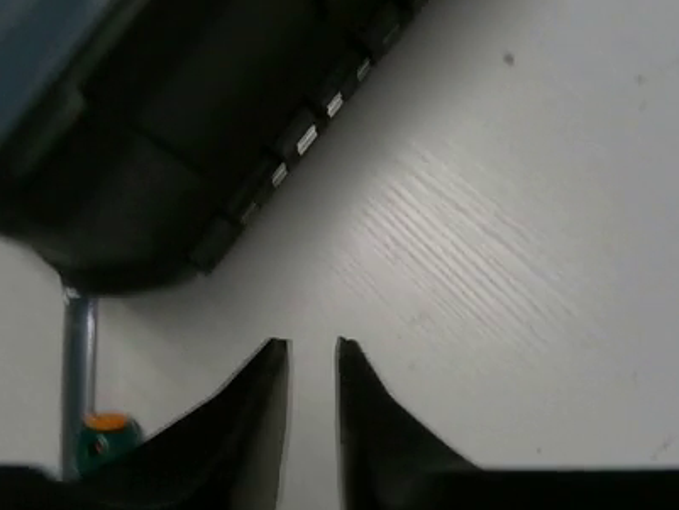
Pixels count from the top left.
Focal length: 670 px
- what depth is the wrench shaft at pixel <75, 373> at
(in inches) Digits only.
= 14.7
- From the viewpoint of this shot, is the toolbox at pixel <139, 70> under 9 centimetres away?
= No
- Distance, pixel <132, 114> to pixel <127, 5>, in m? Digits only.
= 0.030
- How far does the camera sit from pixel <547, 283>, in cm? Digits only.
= 36.2
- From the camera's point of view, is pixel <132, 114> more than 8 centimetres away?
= Yes
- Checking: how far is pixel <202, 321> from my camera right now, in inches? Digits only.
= 14.7
